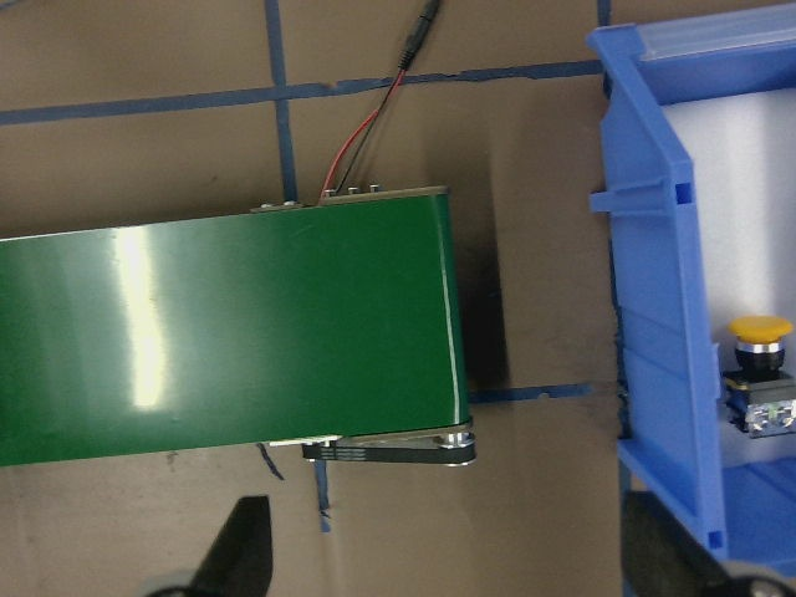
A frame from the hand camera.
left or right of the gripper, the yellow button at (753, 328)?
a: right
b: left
a

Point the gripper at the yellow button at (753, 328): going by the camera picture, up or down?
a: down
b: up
b

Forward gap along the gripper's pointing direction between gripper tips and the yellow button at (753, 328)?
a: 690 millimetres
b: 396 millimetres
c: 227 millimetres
c

